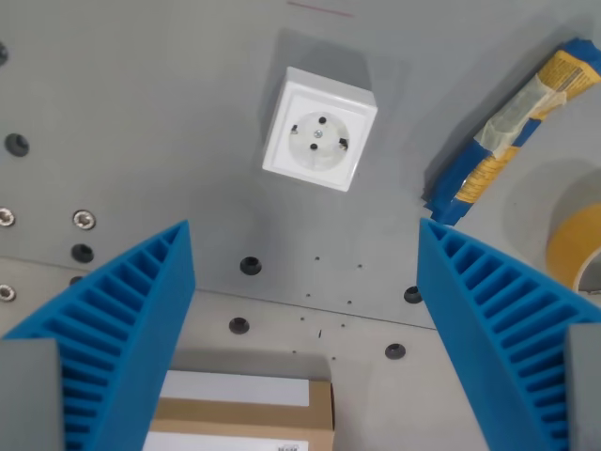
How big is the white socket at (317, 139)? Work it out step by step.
True size ≈ 7.1 cm
Opposite edges: (305, 181), (334, 81)
Size in pixels = sqrt((334 - 305)^2 + (181 - 81)^2) = 104 px
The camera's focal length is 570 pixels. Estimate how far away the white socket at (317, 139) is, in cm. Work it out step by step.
Distance = focal length * true size / size in pixels = 570 * 7.1 / 104 = 38.9 cm
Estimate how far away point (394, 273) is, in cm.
47.2
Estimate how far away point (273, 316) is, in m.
0.491
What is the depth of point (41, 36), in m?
0.388
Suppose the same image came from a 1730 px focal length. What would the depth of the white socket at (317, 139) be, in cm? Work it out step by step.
Distance = focal length * true size / size in pixels = 1730 * 7.1 / 104 = 118.1 cm
